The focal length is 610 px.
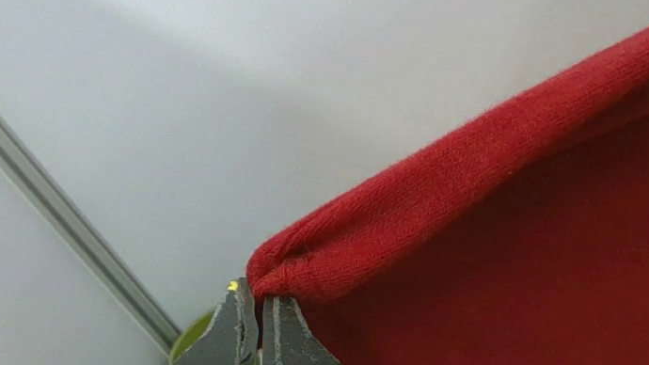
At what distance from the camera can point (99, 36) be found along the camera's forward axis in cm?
67.3

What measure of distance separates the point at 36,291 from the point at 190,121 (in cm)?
26.6

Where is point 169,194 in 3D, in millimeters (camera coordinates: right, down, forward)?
(-201, 15, 774)

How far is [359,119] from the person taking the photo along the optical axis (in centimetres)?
77.9

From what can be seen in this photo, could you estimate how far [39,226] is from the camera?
0.715 metres

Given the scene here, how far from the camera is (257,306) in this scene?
122 millimetres

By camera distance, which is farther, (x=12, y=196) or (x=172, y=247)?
(x=172, y=247)

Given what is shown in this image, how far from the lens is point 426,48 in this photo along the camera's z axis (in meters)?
0.754

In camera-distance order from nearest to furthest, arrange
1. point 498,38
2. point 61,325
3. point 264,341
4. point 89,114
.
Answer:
point 264,341 < point 61,325 < point 89,114 < point 498,38

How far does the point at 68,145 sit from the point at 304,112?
0.956 feet

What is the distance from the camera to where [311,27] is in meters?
0.717

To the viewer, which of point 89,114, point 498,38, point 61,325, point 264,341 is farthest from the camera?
point 498,38

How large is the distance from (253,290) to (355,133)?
2.172ft

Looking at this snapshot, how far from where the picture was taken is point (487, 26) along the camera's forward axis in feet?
2.485

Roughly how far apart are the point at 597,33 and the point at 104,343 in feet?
2.341

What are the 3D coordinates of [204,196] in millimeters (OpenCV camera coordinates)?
(-157, 18, 785)

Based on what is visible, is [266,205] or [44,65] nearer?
[44,65]

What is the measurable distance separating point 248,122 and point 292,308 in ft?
2.116

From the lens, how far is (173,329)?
861mm

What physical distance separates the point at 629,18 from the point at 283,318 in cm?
80.1

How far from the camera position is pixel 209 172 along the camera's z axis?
0.773 metres

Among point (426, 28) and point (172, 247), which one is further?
point (172, 247)

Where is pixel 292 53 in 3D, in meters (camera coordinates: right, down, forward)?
(-0.039, -0.150, 0.725)
